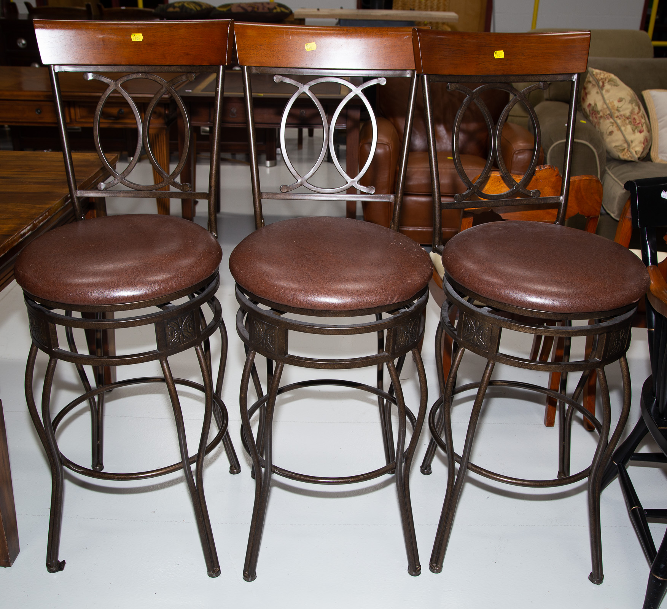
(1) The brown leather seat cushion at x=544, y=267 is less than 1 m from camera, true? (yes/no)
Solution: No.
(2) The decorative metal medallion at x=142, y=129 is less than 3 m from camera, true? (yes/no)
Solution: Yes.
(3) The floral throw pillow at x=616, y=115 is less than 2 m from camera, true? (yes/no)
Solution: No.
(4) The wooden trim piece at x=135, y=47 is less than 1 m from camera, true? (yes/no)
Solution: No.
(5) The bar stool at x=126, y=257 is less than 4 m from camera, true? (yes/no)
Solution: Yes.
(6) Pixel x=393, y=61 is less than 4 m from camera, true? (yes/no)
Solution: Yes.
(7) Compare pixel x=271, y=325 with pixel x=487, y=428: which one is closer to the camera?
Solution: Pixel x=271, y=325.
